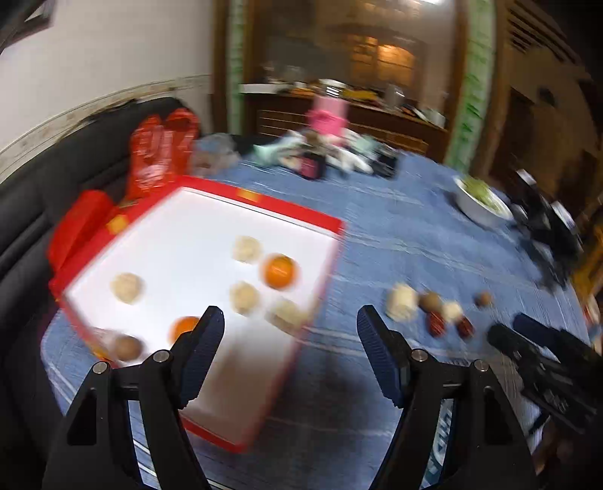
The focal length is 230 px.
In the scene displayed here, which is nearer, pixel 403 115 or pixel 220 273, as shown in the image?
pixel 220 273

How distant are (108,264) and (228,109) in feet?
5.333

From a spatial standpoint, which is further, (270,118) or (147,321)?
(270,118)

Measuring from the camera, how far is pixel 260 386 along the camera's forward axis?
153mm

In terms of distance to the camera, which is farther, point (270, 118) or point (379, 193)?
point (270, 118)

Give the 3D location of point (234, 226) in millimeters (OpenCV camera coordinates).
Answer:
(-71, -27, 288)

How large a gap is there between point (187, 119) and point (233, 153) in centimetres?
38.0

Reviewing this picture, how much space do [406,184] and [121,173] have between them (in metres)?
1.134

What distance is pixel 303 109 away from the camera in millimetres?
1120

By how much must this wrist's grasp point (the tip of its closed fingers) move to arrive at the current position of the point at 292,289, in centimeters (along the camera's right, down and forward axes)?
(0.2, 0.7, 9.5)

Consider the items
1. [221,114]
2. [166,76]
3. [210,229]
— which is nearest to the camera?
[210,229]

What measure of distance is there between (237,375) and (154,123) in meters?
0.900

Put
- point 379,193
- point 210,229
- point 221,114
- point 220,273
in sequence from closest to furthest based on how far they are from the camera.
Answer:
1. point 220,273
2. point 210,229
3. point 379,193
4. point 221,114

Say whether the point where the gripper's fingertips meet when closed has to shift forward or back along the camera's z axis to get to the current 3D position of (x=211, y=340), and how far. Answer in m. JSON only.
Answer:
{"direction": "back", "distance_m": 0.038}

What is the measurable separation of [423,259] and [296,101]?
118.1cm

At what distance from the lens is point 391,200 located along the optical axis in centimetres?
37.8

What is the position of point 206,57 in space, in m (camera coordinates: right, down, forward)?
(-0.643, -1.452, 1.249)

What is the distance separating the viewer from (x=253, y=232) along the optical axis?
284mm

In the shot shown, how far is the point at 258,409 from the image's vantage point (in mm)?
139

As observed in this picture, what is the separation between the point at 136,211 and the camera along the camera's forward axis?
0.264 meters

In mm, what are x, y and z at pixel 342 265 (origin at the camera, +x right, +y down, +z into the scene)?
(59, 20, 261)

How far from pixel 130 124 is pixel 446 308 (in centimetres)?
134.7

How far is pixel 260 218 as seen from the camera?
307 millimetres

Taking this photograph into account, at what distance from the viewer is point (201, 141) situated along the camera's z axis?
3.387 ft

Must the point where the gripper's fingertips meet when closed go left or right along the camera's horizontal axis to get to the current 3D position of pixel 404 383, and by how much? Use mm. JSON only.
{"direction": "right", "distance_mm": 39}

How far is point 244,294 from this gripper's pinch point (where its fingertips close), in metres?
0.078

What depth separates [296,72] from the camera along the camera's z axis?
3.733 feet
